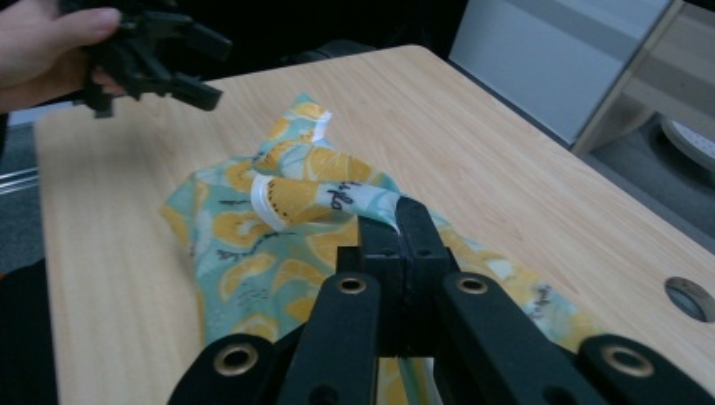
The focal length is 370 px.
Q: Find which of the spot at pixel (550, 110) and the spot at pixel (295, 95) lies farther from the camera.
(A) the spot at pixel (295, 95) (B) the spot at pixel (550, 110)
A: B
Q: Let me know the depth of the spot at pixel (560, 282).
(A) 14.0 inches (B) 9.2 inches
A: A
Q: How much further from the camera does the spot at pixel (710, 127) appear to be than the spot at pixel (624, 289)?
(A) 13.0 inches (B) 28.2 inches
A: B
